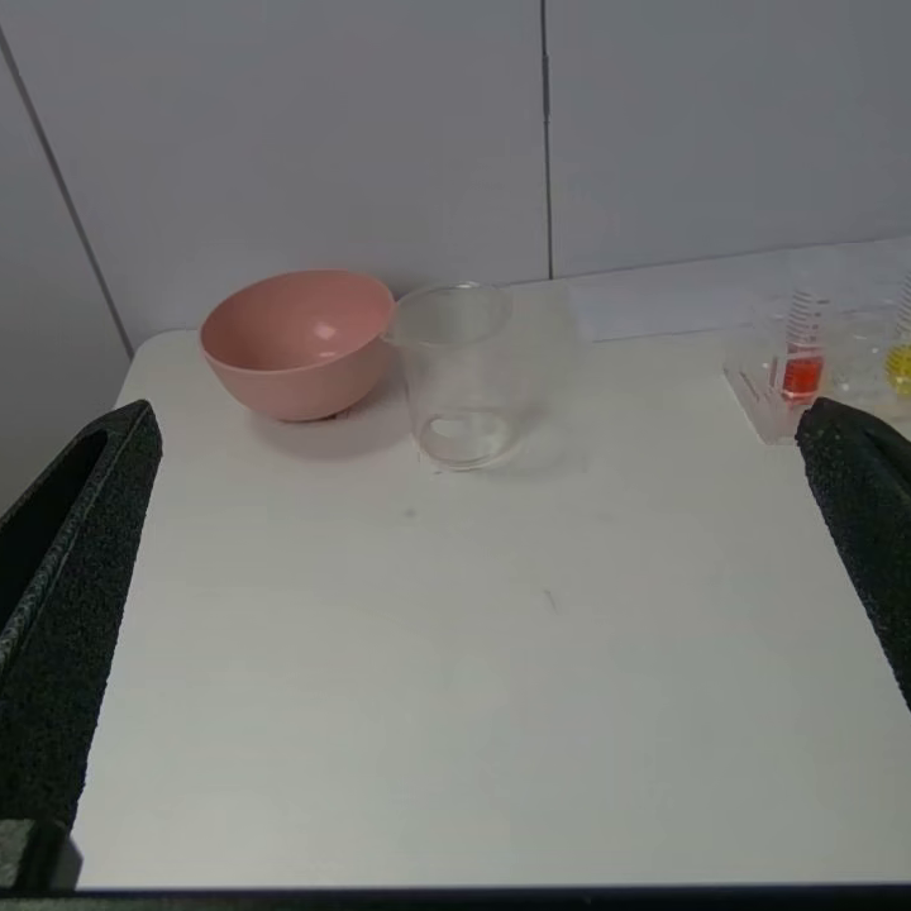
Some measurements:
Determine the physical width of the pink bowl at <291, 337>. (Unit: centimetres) about 13.8 cm
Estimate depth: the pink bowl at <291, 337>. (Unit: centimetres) about 66.5 cm
